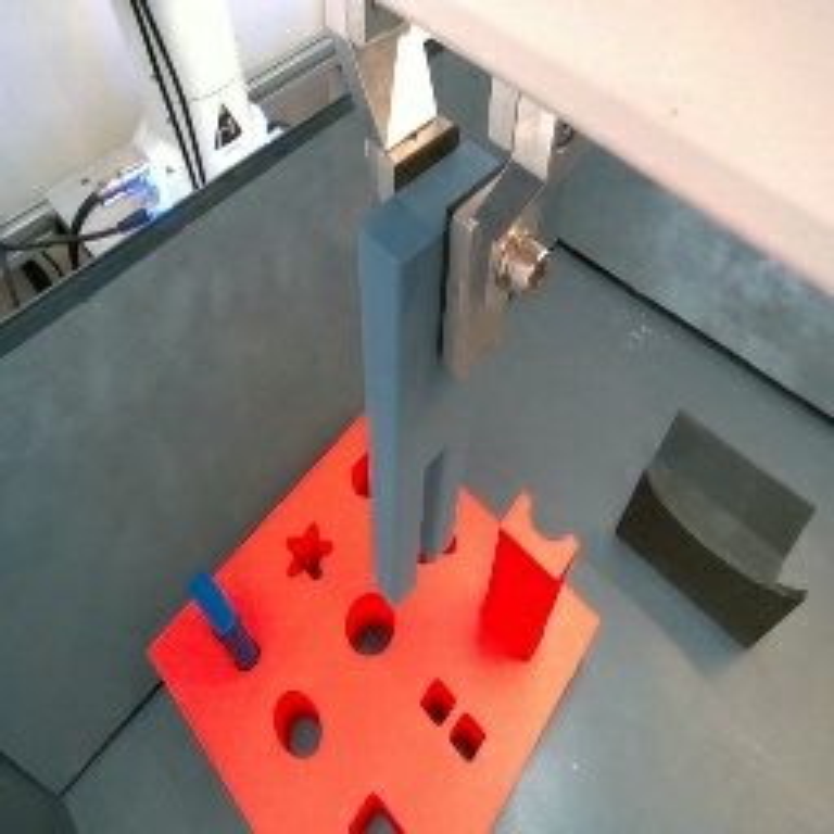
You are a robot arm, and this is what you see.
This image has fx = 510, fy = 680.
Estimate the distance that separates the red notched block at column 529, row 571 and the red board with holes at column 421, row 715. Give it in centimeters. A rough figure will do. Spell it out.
Eleven centimetres.
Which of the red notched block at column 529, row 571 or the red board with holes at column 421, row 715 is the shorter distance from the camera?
The red notched block.
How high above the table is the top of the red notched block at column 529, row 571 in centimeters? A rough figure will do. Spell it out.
Fifteen centimetres.
